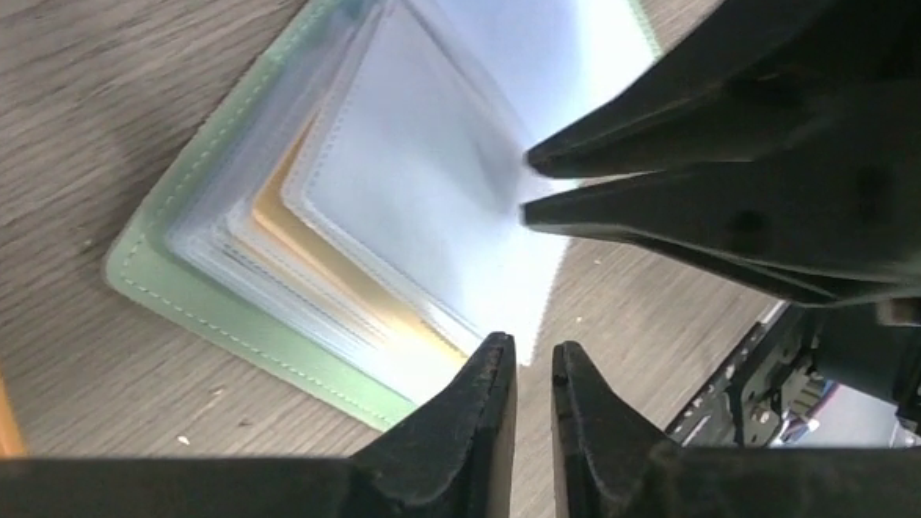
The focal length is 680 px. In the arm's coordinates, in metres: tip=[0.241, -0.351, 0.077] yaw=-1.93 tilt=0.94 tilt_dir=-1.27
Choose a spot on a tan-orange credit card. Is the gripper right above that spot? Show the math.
Tan-orange credit card: pixel (303, 245)
Going straight down, the gripper lands at: (431, 306)
Gap right in the picture ≈ -0.031 m
Gap up in the picture ≈ 0.023 m
Picture right, in the arm's axes = (cos(yaw), sin(yaw)) = (cos(-1.93), sin(-1.93)) = (-0.352, -0.936)
Picture up, in the arm's axes = (-sin(yaw), cos(yaw)) = (0.936, -0.352)
Move = gap right * picture right + gap up * picture up = -0.031 * (-0.352, -0.936) + 0.023 * (0.936, -0.352) = (0.032, 0.021) m
New position = tip + move = (0.241, -0.351) + (0.032, 0.021) = (0.273, -0.330) m
Distance to move = sqrt(0.032^2 + 0.021^2) = 0.038 m
Lined up (within 0.02 m)? 0.038 >= 0.02, so no
